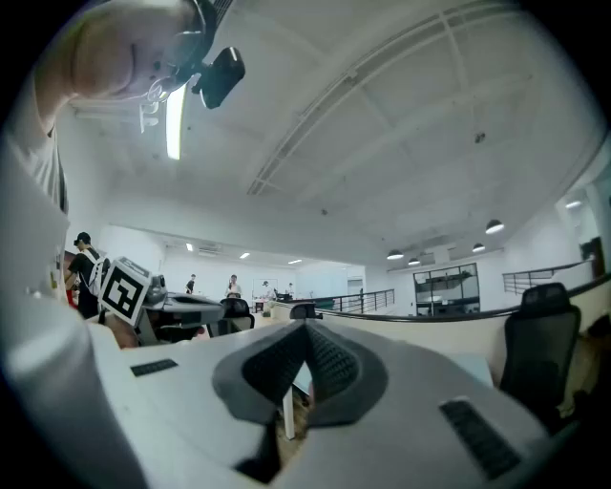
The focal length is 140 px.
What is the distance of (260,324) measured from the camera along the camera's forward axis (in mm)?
1978

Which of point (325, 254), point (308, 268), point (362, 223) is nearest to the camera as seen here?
point (325, 254)

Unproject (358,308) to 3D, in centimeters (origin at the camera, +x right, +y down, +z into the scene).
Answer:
(203.9, 253.0, 524.2)

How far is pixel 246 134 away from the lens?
5.828 ft

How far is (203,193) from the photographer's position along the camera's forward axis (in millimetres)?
2568

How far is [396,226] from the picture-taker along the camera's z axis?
14.923 ft

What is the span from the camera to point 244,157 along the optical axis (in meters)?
2.18

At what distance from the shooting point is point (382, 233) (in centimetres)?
504.9

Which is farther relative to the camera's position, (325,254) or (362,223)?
(362,223)

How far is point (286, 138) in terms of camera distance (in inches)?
68.26

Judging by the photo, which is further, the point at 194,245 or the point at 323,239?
the point at 194,245

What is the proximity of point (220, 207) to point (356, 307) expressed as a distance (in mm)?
5576

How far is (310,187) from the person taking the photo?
10.605ft

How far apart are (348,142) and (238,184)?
237.6cm

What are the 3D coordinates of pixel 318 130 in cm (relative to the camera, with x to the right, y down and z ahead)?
(18.3, -182.6, 193.3)

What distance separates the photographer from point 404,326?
949mm

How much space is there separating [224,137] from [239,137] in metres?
0.24

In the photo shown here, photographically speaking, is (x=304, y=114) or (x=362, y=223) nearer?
(x=304, y=114)

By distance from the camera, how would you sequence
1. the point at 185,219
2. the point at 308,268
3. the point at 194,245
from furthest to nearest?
1. the point at 308,268
2. the point at 194,245
3. the point at 185,219

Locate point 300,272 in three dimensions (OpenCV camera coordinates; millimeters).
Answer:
(-326, 1363, 6987)

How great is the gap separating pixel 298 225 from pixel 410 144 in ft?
9.91

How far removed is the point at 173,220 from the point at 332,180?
11.109 feet

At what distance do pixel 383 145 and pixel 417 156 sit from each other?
790 mm
